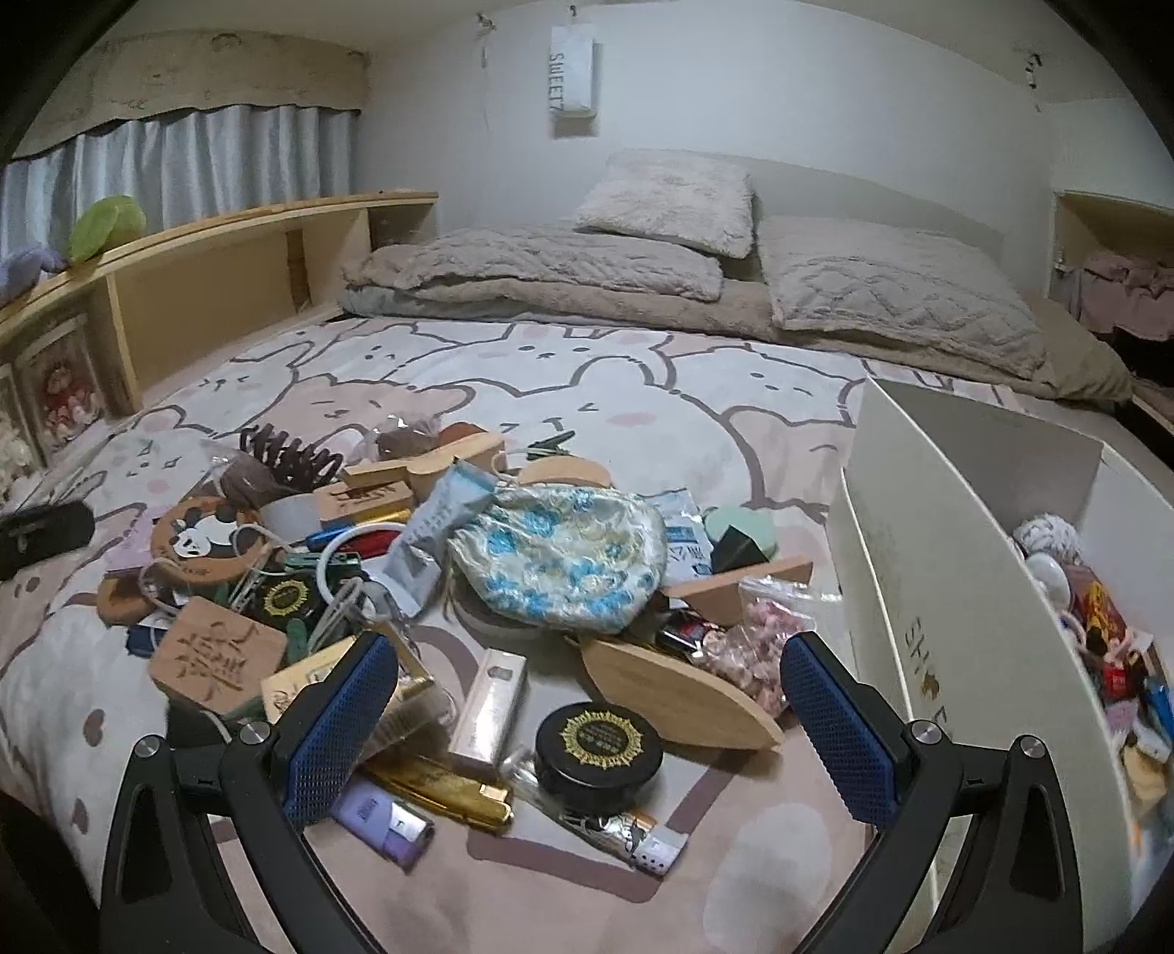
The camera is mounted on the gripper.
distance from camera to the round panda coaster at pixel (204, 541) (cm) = 22.5
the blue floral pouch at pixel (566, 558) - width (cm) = 10.9
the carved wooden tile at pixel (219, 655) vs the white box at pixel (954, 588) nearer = white box
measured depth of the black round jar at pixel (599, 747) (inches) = 5.9
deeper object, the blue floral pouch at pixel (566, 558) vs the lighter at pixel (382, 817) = blue floral pouch
